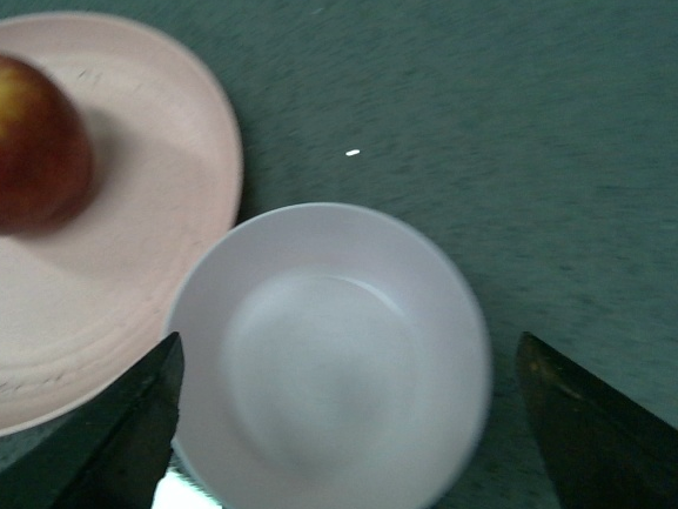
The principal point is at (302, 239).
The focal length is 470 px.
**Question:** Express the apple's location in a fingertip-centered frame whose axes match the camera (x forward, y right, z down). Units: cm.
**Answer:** (8.5, -12.6, -6.1)

